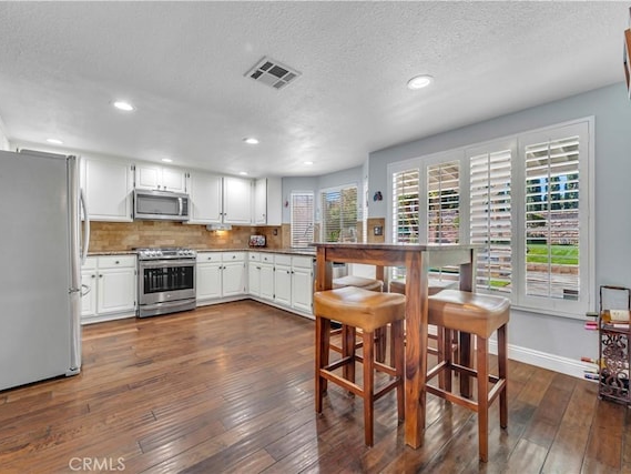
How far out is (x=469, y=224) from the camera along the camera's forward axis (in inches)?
115

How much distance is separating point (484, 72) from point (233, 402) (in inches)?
113

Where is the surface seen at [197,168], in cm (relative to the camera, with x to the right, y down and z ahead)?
(-196, -115, 482)

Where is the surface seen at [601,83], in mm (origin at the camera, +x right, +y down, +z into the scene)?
(2153, -1153, 2210)

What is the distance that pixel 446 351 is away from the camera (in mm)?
1931

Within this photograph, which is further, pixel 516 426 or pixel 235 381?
pixel 235 381

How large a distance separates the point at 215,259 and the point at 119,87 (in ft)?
10.00

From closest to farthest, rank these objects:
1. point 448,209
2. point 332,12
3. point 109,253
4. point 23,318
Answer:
1. point 332,12
2. point 23,318
3. point 448,209
4. point 109,253

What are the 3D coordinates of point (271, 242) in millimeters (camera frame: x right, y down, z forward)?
(-887, 110, 5772)

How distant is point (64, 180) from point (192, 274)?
2.39 m

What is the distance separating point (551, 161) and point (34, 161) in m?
4.17

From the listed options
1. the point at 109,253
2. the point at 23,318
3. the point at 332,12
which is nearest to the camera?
the point at 332,12

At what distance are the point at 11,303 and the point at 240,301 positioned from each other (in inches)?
126

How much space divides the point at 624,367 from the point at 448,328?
1.49m

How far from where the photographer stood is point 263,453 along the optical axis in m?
1.53

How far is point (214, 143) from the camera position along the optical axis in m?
3.59

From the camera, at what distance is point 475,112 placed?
269 centimetres

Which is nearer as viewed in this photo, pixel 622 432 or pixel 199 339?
pixel 622 432

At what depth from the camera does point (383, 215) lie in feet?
12.4

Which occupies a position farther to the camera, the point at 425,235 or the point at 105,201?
the point at 105,201

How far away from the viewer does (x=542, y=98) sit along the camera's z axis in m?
2.43

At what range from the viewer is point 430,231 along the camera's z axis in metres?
3.23

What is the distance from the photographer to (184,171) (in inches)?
188
